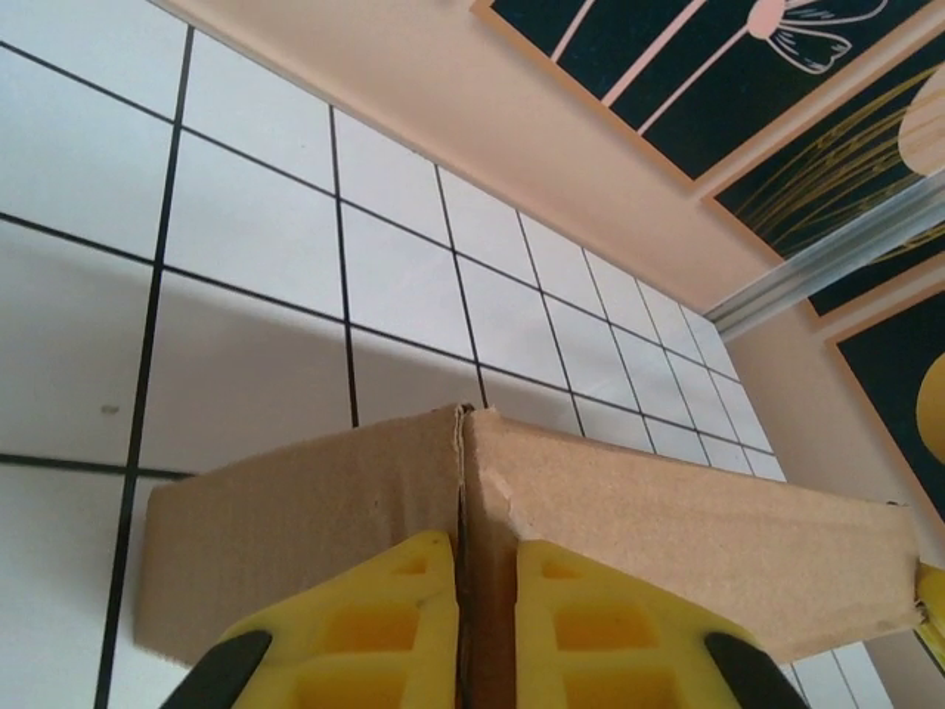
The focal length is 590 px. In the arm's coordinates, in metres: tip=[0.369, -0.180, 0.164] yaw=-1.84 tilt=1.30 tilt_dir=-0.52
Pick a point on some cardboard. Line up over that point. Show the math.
Cardboard: pixel (812, 569)
Going straight down, the gripper lands at: (478, 570)
Gap right in the image ≈ 0.141 m
Gap up in the image ≈ 0.038 m
Image right, in the arm's axes = (cos(yaw), sin(yaw)) = (cos(-1.84), sin(-1.84)) = (-0.266, -0.964)
Image up, in the arm's axes = (-sin(yaw), cos(yaw)) = (0.964, -0.266)
Move = gap right × image right + gap up × image up = 0.141 × (-0.266, -0.964) + 0.038 × (0.964, -0.266) = (-0.001, -0.146) m
Target = tip + move = (0.369, -0.180) + (-0.001, -0.146) = (0.368, -0.326) m
Distance to move = √((-0.001)² + (-0.146)²) = 0.146 m
Lined up before the move (within 0.02 m)? 0.146 ≥ 0.02, so no
